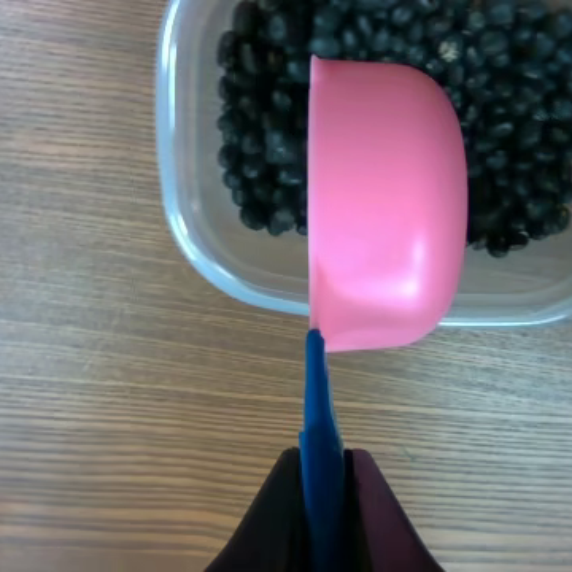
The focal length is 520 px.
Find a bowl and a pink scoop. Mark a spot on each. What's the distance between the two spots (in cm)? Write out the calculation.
Bowl: pixel (529, 288), depth ≈ 19.2 cm
Pink scoop: pixel (388, 167), depth ≈ 11.8 cm
Gap across the image ≈ 6.7 cm
Depth gap = 19.2 - 11.8 = 7.4 cm
Distance = sqrt(gap across the image^2 + depth gap^2) = sqrt(6.7^2 + 7.4^2) = 10.0 cm
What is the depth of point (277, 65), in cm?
16.8
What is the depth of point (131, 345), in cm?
27.1
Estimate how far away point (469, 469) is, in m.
0.323
